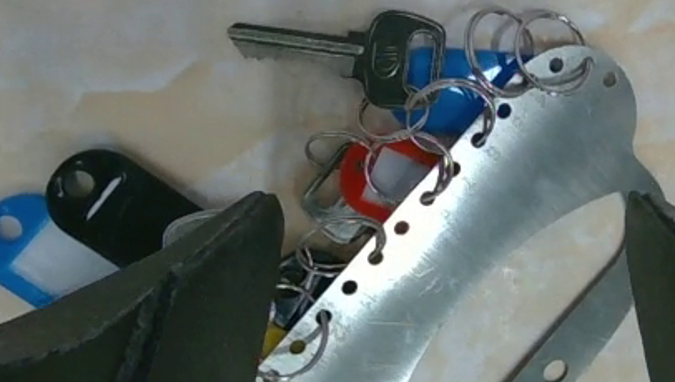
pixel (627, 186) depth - 199 millimetres
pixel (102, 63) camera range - 173 millimetres
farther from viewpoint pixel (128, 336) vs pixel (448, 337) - pixel (448, 337)
